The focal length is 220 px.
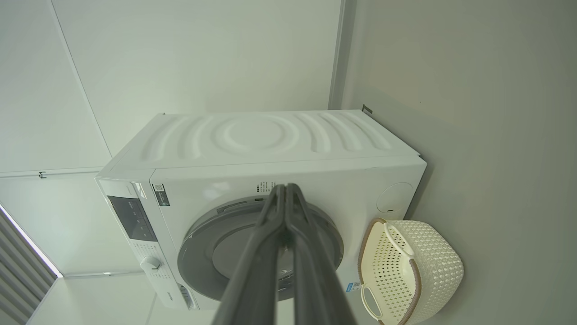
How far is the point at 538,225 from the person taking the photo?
0.29 metres
